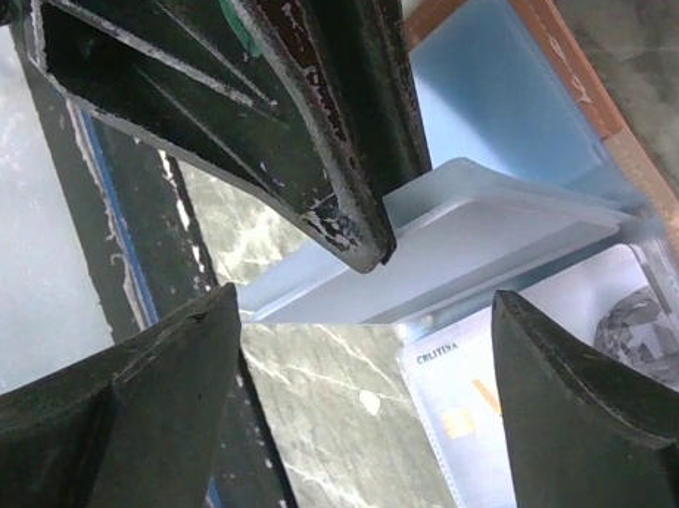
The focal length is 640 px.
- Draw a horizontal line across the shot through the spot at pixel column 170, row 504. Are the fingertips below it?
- no
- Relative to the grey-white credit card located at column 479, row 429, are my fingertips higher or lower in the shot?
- higher
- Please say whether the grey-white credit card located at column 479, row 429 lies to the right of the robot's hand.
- yes
